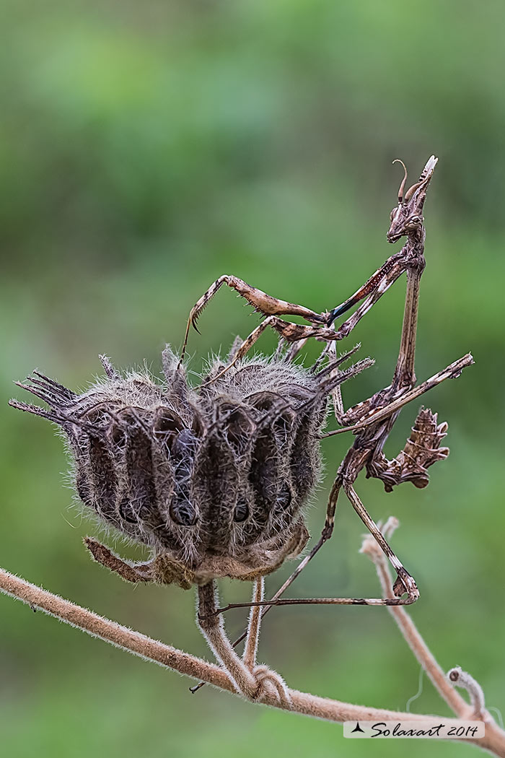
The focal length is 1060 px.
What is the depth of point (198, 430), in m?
0.072
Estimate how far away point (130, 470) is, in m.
0.072
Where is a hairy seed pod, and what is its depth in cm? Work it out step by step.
Location: (196, 461)
Edges: (11, 401), (320, 468)
Size in pixels = sqrt((320 - 11)^2 + (468 - 401)^2) = 316 px
Actual size ≈ 2.2 cm
Distance from the camera = focal length * actual size / size in pixels = 1060 * 2.2 / 316 = 7.4 cm
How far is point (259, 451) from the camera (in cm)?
7.3
